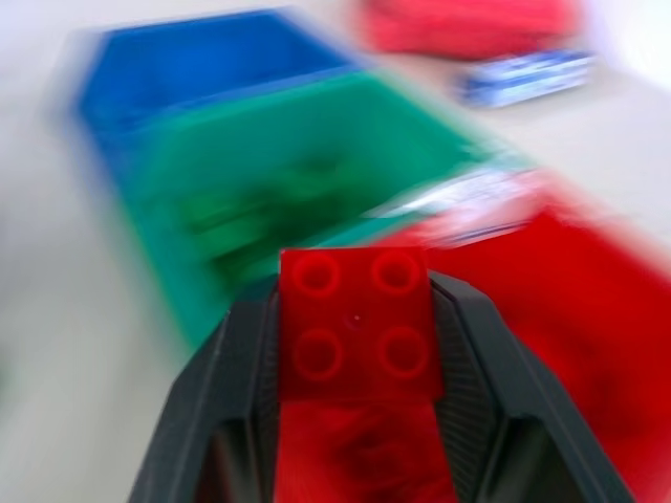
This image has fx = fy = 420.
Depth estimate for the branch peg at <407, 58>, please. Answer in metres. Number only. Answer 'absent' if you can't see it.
absent

